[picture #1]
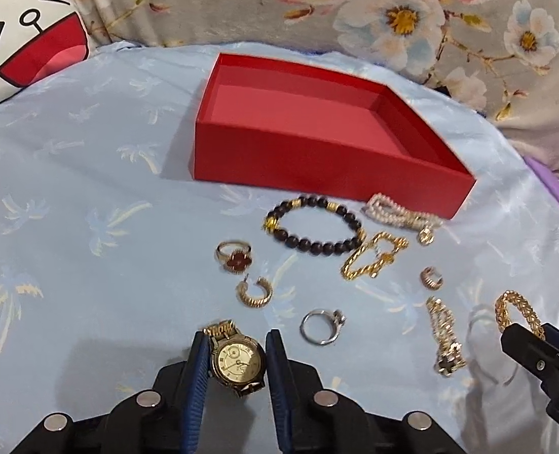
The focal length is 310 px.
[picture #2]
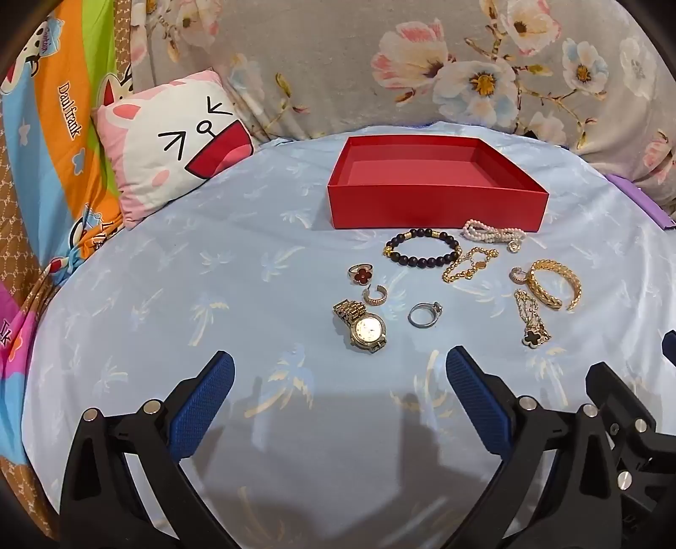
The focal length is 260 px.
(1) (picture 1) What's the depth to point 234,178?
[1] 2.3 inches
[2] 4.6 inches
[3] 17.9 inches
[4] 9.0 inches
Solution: [4]
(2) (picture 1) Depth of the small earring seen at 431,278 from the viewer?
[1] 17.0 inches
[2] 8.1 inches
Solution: [2]
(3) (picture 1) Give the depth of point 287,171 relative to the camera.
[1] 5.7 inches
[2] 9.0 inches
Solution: [2]
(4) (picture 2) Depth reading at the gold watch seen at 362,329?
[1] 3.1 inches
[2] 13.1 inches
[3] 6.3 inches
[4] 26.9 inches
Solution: [3]
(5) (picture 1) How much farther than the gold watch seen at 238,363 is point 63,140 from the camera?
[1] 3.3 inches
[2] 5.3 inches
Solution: [2]
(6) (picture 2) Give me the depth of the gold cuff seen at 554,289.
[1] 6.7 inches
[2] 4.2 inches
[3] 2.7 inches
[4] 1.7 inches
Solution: [1]
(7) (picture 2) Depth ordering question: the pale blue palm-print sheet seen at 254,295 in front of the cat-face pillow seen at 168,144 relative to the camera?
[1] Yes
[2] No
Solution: [1]
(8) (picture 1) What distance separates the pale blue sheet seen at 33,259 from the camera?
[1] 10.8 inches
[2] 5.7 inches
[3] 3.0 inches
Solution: [2]
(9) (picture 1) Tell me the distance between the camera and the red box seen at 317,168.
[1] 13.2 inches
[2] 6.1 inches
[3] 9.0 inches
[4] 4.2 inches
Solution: [3]
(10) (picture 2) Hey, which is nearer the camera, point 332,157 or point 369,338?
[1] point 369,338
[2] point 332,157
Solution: [1]
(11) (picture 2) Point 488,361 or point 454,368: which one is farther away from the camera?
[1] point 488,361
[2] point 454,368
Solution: [1]
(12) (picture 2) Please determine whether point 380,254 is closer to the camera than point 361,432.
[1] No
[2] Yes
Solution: [1]
